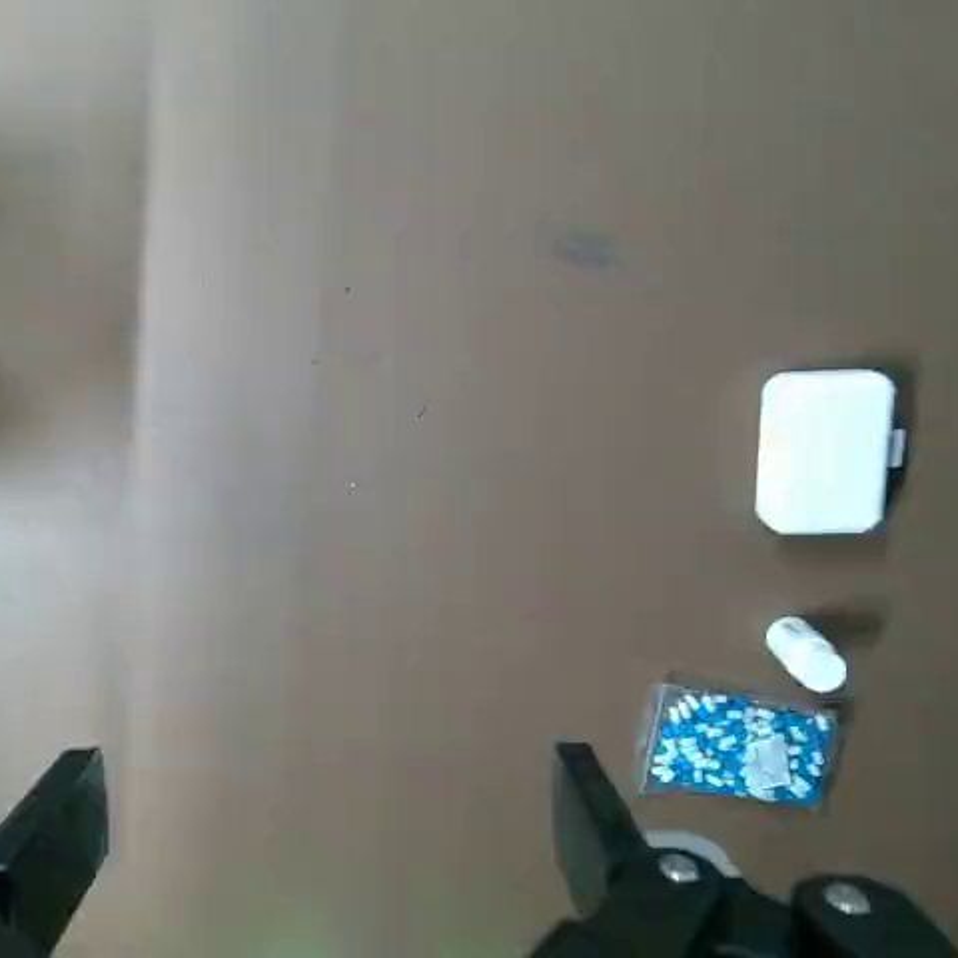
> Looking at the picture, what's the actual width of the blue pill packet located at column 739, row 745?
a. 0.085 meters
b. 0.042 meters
a
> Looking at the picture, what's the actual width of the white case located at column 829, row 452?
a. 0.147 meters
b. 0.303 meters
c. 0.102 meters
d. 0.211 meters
c
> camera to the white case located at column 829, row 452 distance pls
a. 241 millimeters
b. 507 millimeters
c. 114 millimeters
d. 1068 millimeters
b
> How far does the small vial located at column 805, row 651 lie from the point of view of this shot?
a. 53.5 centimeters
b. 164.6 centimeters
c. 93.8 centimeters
a
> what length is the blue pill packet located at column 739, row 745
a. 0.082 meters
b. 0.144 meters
b
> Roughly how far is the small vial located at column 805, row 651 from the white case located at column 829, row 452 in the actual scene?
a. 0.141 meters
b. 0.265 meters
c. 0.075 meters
a
